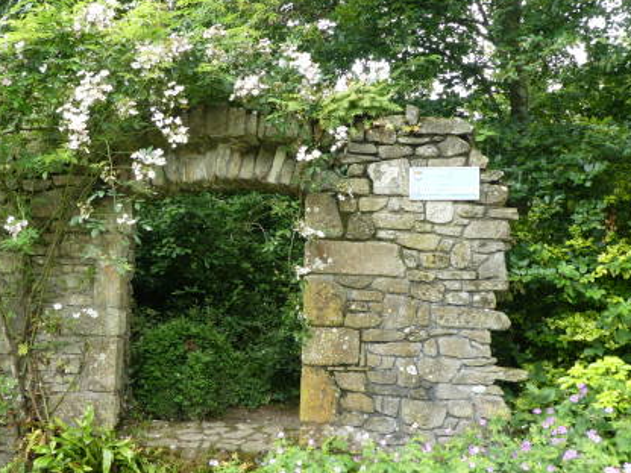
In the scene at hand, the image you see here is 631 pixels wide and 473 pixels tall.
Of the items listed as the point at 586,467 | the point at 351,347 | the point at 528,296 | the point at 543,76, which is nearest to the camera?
the point at 586,467

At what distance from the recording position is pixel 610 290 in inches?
167

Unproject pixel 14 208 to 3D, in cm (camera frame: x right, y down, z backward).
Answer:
(-225, -21, -375)

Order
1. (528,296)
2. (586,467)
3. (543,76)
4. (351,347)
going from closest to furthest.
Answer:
(586,467), (351,347), (528,296), (543,76)

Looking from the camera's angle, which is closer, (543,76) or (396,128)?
(396,128)

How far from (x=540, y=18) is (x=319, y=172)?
2699mm

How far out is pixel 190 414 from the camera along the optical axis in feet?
15.1

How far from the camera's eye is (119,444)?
3.41 m

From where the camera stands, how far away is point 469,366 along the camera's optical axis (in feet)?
12.0

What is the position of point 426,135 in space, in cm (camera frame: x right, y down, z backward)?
(79, -72, -381)

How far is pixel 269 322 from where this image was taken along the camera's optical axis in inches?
231

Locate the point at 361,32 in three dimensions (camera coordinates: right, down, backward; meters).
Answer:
(0.45, -2.05, -5.36)

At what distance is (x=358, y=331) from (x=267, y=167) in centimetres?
137

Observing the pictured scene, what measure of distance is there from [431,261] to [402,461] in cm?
137

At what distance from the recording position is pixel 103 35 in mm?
3293

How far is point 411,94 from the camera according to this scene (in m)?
5.26

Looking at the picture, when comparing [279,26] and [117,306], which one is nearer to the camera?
[117,306]

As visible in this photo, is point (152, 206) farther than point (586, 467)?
Yes

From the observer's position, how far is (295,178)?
12.5ft

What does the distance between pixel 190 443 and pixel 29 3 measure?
3.24m

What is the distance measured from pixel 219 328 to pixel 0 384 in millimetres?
2376

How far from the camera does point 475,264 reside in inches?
147

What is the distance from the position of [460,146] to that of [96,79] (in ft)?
8.10
